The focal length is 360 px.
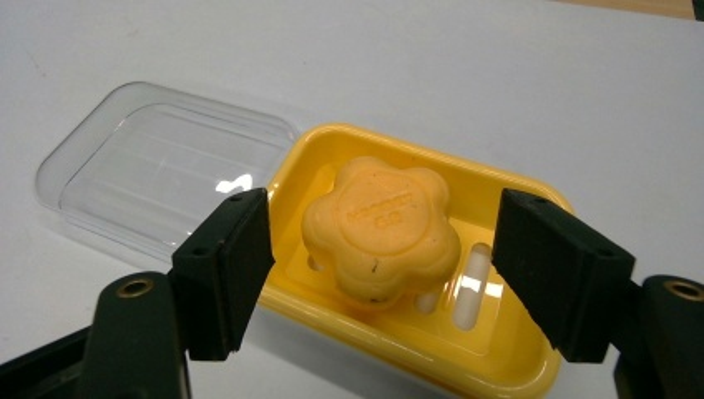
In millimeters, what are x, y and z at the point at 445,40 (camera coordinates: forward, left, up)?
(260, -69, 116)

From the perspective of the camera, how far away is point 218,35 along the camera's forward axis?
0.275 metres

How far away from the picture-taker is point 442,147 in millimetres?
213

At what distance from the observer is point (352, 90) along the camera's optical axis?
23.9 centimetres

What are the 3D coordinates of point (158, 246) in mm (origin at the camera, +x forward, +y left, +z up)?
(188, 101, -24)

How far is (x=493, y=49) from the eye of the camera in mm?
254

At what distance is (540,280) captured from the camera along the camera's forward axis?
81 millimetres

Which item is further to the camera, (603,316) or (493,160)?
(493,160)

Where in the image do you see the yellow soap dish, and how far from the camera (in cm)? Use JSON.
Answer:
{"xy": [505, 366], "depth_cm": 13.5}

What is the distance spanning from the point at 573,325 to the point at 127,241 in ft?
0.665

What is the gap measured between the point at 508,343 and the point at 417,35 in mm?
216

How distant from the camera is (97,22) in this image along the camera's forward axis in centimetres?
29.2

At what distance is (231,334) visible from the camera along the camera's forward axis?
0.240ft

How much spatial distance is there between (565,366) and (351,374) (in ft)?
0.299

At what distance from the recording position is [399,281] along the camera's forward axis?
0.131m

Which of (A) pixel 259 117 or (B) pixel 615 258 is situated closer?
(B) pixel 615 258

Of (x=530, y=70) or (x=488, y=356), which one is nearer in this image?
(x=488, y=356)

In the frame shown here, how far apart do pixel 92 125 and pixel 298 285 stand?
7.25 inches
